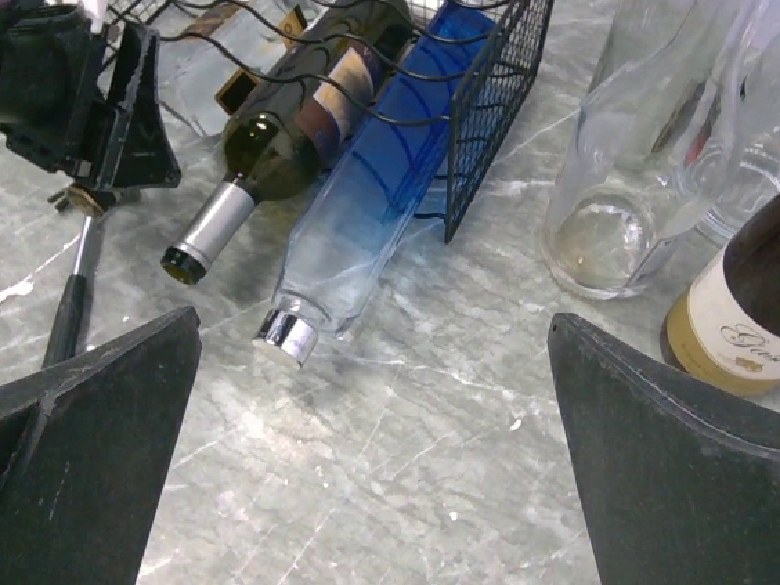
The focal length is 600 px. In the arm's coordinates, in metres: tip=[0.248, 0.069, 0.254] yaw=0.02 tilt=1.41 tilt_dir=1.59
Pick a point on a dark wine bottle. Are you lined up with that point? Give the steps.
Dark wine bottle: pixel (291, 125)
Spot straight below the gripper: (394, 491)
Error right in the picture ≈ -0.070 m
Error up in the picture ≈ 0.225 m
Picture right, in the arm's axes = (cos(yaw), sin(yaw)) = (cos(0.02), sin(0.02)) = (1.000, 0.020)
Picture up, in the arm's axes = (-sin(yaw), cos(yaw)) = (-0.020, 1.000)
Move = error right · picture right + error up · picture up = -0.070 · (1.000, 0.020) + 0.225 · (-0.020, 1.000) = (-0.075, 0.224) m
New position = tip + move = (0.248, 0.069) + (-0.075, 0.224) = (0.173, 0.293) m
Length of the move = √((-0.075)² + 0.224²) = 0.236 m
Lined up (within 0.02 m)? 0.236 ≥ 0.02, so no
